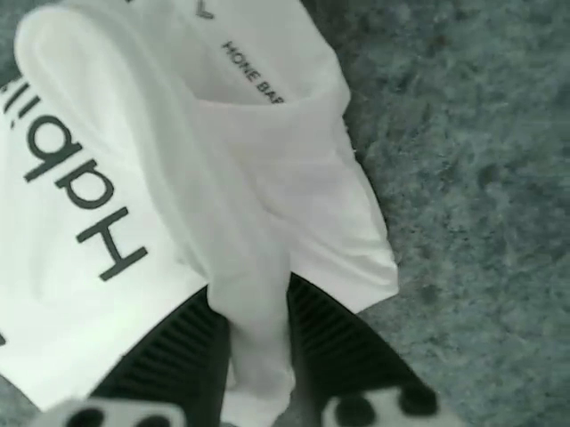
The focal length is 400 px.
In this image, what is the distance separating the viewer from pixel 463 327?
0.598ft

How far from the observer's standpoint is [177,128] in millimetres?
126

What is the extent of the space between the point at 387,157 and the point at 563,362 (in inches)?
5.41

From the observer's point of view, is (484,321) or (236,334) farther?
(484,321)

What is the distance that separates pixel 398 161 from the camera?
152 mm

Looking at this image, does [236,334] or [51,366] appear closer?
[236,334]

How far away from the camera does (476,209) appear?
6.30 inches

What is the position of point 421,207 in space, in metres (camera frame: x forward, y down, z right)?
(0.160, -0.003, 0.055)

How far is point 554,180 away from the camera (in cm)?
15.5

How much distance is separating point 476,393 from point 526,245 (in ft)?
0.268

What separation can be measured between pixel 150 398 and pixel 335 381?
0.145 feet

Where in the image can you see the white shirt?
[268, 178]

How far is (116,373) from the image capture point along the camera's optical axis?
97 millimetres

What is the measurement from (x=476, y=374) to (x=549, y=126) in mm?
118

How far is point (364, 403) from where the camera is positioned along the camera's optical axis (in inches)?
3.46

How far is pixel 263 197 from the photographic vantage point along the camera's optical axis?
14.9cm

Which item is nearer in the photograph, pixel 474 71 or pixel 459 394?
pixel 474 71

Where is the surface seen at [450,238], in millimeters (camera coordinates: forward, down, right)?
(165, 10, 68)
